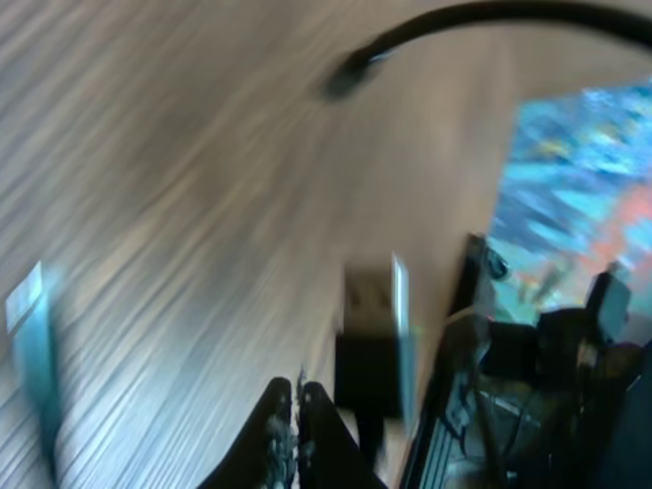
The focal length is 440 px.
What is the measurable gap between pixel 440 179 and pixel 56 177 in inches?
16.70

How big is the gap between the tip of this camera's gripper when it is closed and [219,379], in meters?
0.171

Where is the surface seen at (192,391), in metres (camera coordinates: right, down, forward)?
(-0.073, 0.080, 0.235)

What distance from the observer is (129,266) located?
0.679 ft

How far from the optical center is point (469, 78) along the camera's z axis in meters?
0.610

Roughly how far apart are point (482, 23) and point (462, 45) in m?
0.113

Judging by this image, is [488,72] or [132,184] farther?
[488,72]

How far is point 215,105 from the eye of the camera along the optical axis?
0.251 m

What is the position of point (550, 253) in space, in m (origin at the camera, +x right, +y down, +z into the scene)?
(0.588, 0.024, 1.189)

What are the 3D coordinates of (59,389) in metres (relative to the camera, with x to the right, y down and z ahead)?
(-0.113, 0.062, 0.180)

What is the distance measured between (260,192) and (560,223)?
102.0 cm

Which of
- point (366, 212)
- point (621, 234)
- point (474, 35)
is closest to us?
point (366, 212)

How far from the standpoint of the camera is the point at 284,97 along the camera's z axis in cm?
30.1

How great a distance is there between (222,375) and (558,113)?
870 mm

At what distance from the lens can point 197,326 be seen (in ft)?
0.785

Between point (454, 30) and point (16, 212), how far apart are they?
55.2 centimetres

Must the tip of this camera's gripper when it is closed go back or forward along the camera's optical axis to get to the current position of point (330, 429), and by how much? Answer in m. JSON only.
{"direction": "back", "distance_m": 0.025}

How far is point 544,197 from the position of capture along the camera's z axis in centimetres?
105.4

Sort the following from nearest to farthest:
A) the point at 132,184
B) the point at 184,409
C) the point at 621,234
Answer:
the point at 132,184 → the point at 184,409 → the point at 621,234

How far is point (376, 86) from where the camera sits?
1.320 ft

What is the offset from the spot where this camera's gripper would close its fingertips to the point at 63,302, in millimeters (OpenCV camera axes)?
(-106, -9, 87)

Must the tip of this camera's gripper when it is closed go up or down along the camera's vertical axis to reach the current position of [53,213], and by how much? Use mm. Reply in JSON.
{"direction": "up", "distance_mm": 47}

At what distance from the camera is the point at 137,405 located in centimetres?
20.9

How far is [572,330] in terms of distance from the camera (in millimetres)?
425

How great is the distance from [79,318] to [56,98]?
9.5cm

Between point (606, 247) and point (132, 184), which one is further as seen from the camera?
point (606, 247)

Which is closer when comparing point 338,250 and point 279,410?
point 279,410
